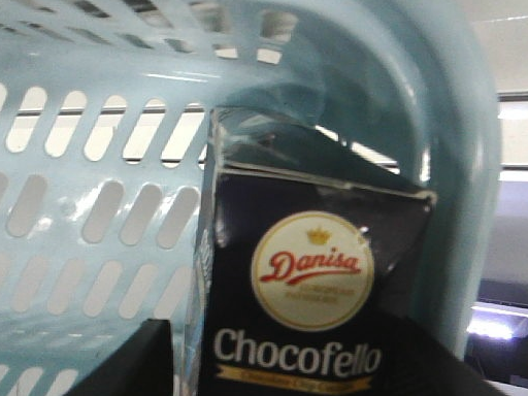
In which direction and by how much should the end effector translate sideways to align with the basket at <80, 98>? For the fingers to line up with the basket at <80, 98>, the hand should shift 3.2 inches left.
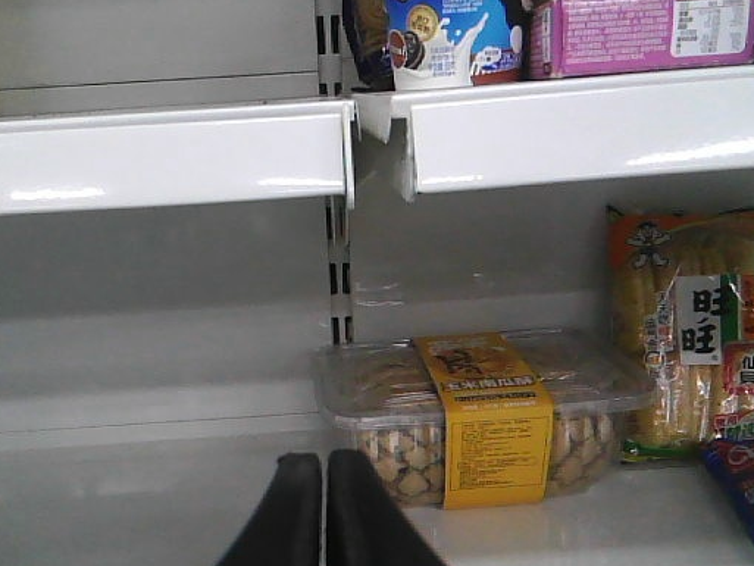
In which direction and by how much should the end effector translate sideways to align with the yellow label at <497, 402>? For the fingers to line up with the yellow label at <497, 402>, the hand should shift 4.9 inches right.
